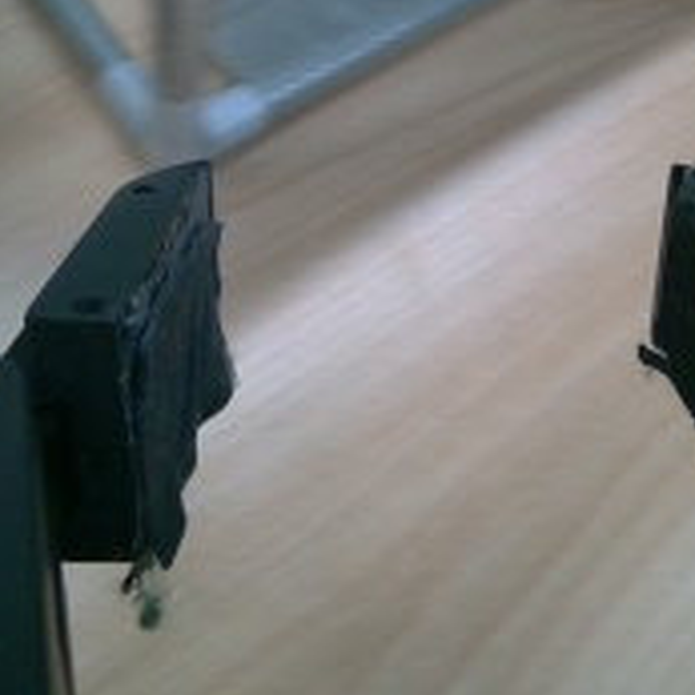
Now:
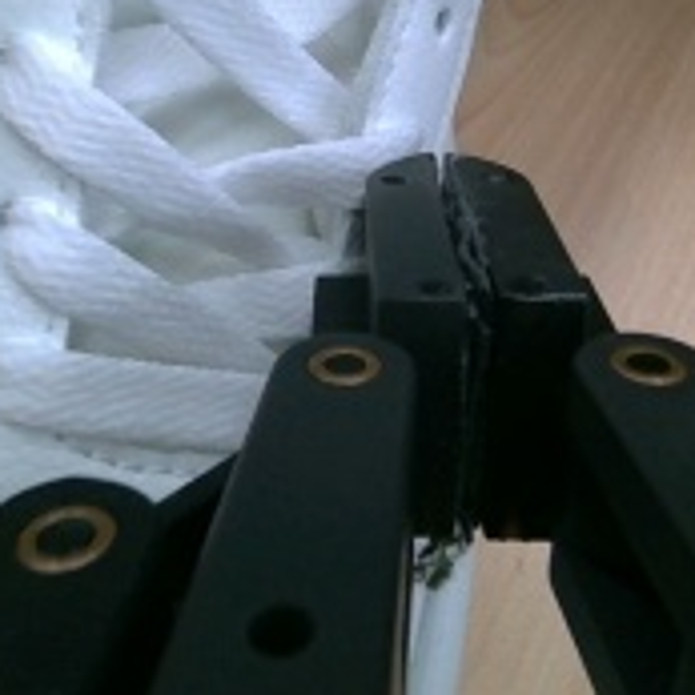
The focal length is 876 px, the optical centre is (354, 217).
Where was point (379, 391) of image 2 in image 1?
on the gripper
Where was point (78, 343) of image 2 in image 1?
out of view
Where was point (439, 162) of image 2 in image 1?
out of view
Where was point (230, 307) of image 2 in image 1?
out of view
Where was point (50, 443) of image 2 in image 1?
out of view
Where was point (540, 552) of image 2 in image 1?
out of view
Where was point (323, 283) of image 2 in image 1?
on the gripper
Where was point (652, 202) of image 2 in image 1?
out of view
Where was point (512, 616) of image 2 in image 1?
out of view
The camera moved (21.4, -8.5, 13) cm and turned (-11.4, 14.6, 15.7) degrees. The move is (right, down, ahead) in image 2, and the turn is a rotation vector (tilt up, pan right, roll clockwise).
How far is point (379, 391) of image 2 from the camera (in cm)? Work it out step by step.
In image 1: it moves with the camera, so can't triangulate
Estimated depth ≈ 6.9 cm
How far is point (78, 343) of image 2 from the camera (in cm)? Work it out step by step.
In image 1: out of view, so can't triangulate
Estimated depth ≈ 10.4 cm
